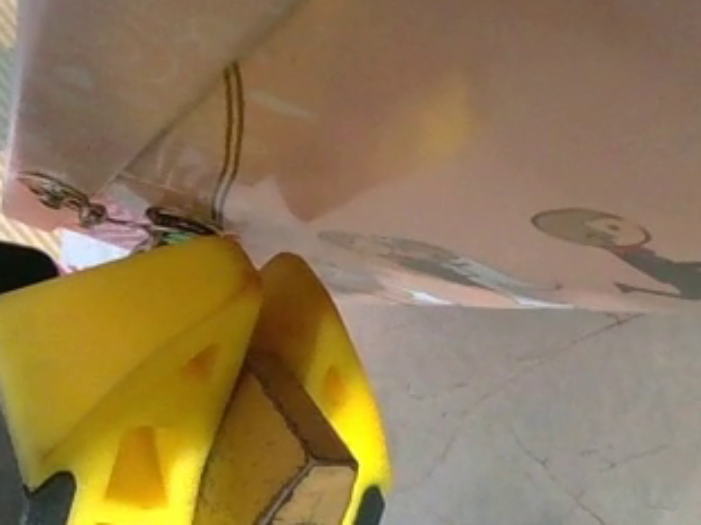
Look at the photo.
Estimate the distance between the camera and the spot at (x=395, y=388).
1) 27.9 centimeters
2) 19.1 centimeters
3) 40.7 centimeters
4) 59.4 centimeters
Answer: 1
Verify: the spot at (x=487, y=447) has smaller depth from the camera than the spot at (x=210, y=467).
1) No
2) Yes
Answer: 1
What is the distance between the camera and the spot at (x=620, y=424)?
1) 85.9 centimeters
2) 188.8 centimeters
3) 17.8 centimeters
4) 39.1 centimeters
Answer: 3
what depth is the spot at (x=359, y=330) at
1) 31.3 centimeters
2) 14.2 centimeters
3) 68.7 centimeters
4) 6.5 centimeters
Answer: 1
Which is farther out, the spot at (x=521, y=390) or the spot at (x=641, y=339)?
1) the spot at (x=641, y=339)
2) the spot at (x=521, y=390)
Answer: 2
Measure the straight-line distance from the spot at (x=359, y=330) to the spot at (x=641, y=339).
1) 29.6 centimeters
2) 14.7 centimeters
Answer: 2
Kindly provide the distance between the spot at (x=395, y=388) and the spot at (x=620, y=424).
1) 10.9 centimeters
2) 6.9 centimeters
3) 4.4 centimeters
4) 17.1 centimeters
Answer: 1
